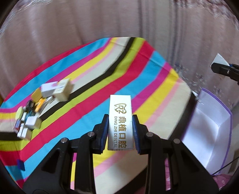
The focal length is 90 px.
How far away does the point at (114, 38) sit from the point where this was shot? Measure in mm.

444mm

Based on this photo, what's the distance between the slim white dental box at (120, 119) and the striped tablecloth at (92, 83)? Measure in mm.

304mm

How far from the point at (76, 102) is the point at (100, 49)? Measure in mm.

354mm

Tell me how far into the scene the slim white dental box at (120, 119) sits, measured from the camera. Measure in mm.

111mm

What's the z-distance of the striped tablecloth at (92, 83) from the camera? Measure in mm.

381mm

